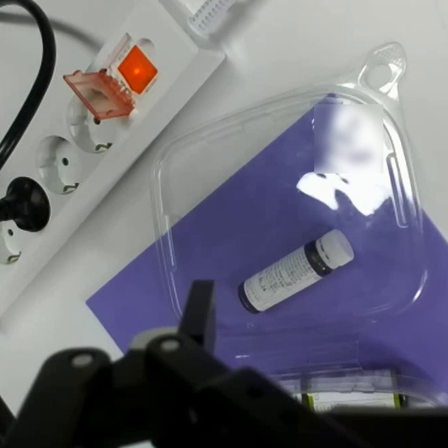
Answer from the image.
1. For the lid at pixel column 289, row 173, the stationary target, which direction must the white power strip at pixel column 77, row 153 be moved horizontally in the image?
Right.
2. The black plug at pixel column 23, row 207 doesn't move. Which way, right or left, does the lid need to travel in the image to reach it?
Left.
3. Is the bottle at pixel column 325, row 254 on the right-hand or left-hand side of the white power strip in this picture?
Right.
